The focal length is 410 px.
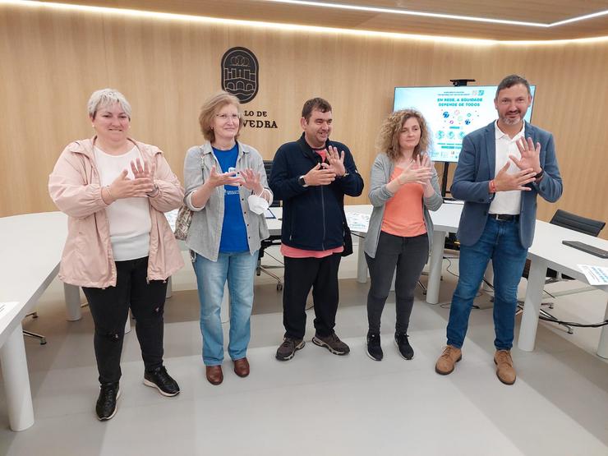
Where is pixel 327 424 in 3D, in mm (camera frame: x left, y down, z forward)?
(-121, 1016, 2129)

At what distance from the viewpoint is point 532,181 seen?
220 cm

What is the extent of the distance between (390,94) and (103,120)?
451 centimetres

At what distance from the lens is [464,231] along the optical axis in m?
2.42

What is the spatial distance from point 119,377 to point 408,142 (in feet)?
6.62

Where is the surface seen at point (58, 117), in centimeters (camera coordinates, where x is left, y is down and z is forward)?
(276, -125, 464)

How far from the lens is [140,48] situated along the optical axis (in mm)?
4668

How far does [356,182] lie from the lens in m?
2.38

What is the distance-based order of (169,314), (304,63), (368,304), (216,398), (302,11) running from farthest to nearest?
(304,63) → (302,11) → (169,314) → (368,304) → (216,398)

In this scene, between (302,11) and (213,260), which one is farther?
(302,11)

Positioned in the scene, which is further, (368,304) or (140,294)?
(368,304)

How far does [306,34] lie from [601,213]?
471 centimetres

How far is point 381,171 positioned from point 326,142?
363mm

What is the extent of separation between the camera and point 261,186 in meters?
2.15

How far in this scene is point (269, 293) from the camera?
3826 mm

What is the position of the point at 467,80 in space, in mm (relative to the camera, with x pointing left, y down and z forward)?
(-1966, -1773, 4961)

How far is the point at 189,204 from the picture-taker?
2.09m

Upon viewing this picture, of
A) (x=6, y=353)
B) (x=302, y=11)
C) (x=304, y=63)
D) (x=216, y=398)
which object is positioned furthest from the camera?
(x=304, y=63)

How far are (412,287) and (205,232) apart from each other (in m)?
1.33

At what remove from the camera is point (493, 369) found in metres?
2.64

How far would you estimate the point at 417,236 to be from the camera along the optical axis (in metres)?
2.45

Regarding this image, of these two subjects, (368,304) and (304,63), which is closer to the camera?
(368,304)

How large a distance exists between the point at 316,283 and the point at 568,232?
2089 millimetres
